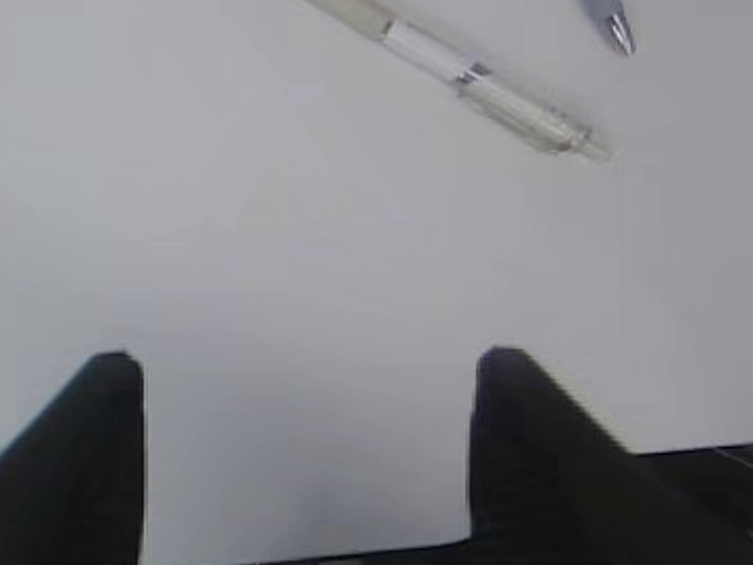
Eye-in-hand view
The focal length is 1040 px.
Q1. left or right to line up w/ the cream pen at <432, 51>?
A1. right

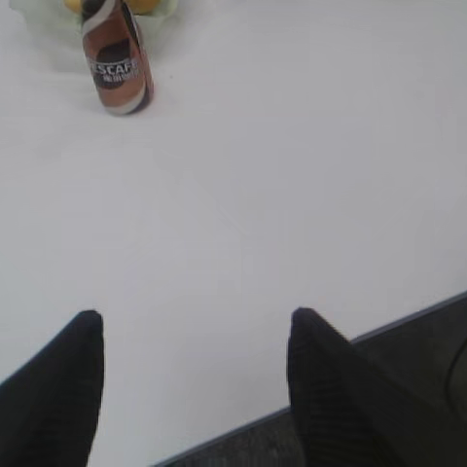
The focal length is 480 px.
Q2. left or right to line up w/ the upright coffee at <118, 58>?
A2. left

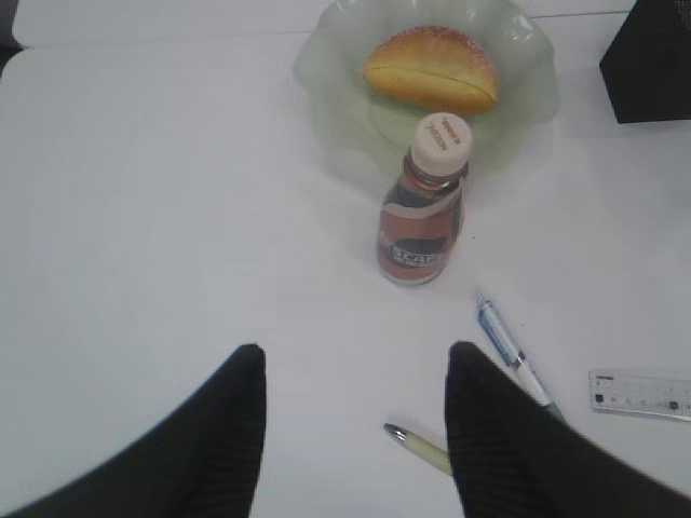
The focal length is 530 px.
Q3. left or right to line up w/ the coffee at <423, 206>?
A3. right

